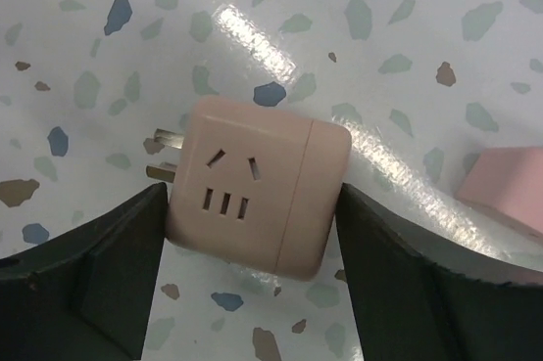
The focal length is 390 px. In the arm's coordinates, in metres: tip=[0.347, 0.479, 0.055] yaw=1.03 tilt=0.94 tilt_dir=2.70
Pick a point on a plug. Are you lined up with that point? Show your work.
Plug: at (258, 175)
Where the gripper would land, going straight down: (250, 193)
Offset right in the picture: about 0.005 m
Offset up in the picture: about 0.007 m
Picture right, in the arm's axes = (cos(yaw), sin(yaw)) = (cos(1.03), sin(1.03)) = (0.515, 0.857)
Picture up, in the arm's axes = (-sin(yaw), cos(yaw)) = (-0.857, 0.515)
Move = offset right * picture right + offset up * picture up = 0.005 * (0.515, 0.857) + 0.007 * (-0.857, 0.515) = (-0.003, 0.008) m
New position = tip + move = (0.347, 0.479) + (-0.003, 0.008) = (0.344, 0.487) m
Distance to move = sqrt((-0.003)^2 + 0.008^2) = 0.009 m
Lined up (within 0.02 m)? 0.009 < 0.02, so yes
